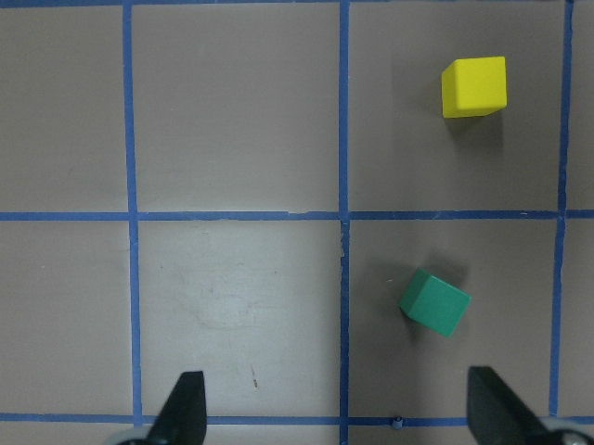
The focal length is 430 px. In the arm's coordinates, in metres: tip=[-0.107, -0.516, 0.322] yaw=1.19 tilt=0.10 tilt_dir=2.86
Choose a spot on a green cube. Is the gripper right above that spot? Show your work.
Green cube: at (435, 301)
Spot straight below the gripper: (315, 270)
Gap right in the picture ≈ 0.120 m
Gap up in the picture ≈ -0.027 m
Picture right, in the arm's axes = (cos(yaw), sin(yaw)) = (cos(1.19), sin(1.19)) = (0.372, 0.928)
Picture up, in the arm's axes = (-sin(yaw), cos(yaw)) = (-0.928, 0.372)
Move = gap right · picture right + gap up · picture up = 0.120 · (0.372, 0.928) + (-0.027) · (-0.928, 0.372) = (0.070, 0.101) m
Goal = tip + move = (-0.107, -0.516) + (0.070, 0.101) = (-0.037, -0.415) m
Distance to move = √(0.070² + 0.101²) = 0.123 m
Lined up (within 0.02 m)? 0.123 ≥ 0.02, so no
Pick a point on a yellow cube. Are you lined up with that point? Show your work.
Yellow cube: at (473, 86)
Spot straight below the gripper: (315, 270)
Gap right in the picture ≈ 0.157 m
Gap up in the picture ≈ 0.186 m
Picture right, in the arm's axes = (cos(yaw), sin(yaw)) = (cos(1.19), sin(1.19)) = (0.372, 0.928)
Picture up, in the arm's axes = (-sin(yaw), cos(yaw)) = (-0.928, 0.372)
Move = gap right · picture right + gap up · picture up = 0.157 · (0.372, 0.928) + 0.186 · (-0.928, 0.372) = (-0.114, 0.215) m
Goal = tip + move = (-0.107, -0.516) + (-0.114, 0.215) = (-0.221, -0.301) m
Distance to move = √((-0.114)² + 0.215²) = 0.243 m
Lined up (within 0.02 m)? 0.243 ≥ 0.02, so no
